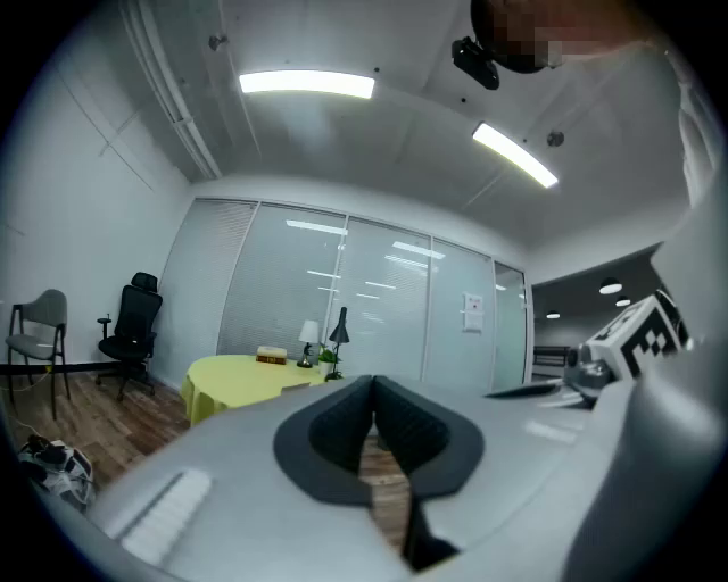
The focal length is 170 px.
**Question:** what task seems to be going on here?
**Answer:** it's not clear, as the gripper isn't holding anything and is just facing the room.

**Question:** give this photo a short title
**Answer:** gripper view of an office room

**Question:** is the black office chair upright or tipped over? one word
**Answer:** upright

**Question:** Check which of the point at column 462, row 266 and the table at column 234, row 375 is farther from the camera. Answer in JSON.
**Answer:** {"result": "point at column 462, row 266"}

